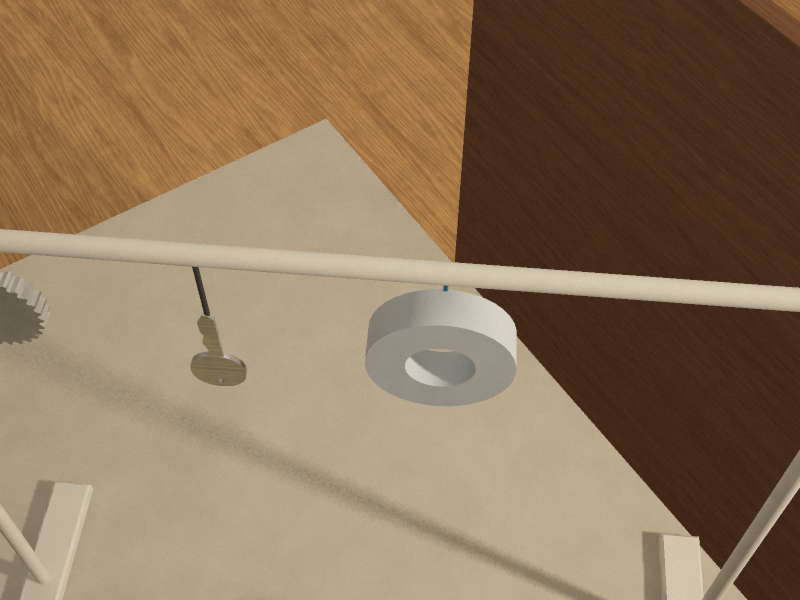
**Question:** how far between the key at <215, 360> and point <550, 435>
**Answer:** Approximately 43.8 cm.

**Question:** Is point <685, 564> more remote from the camera than the key at <215, 360>?
**Answer:** Yes

**Question:** Estimate how far from the lens point <726, 589> is.
**Answer:** It's about 69.7 cm away.

**Question:** Which of these is closer to the viewer: point <161, 576> or point <281, 244>?
**Answer:** Point <161, 576>.

**Question:** Point <671, 541> — depth?
**Answer:** Roughly 83.1 cm.

**Question:** i need the depth for point <448, 323>
**Answer:** Roughly 45.6 cm from the viewpoint.

